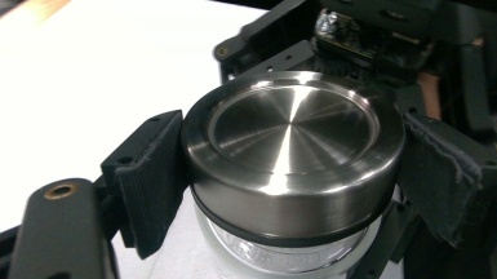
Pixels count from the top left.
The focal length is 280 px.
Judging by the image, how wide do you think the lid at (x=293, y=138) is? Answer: 6.0 centimetres
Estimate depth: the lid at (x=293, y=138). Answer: 8.7 centimetres
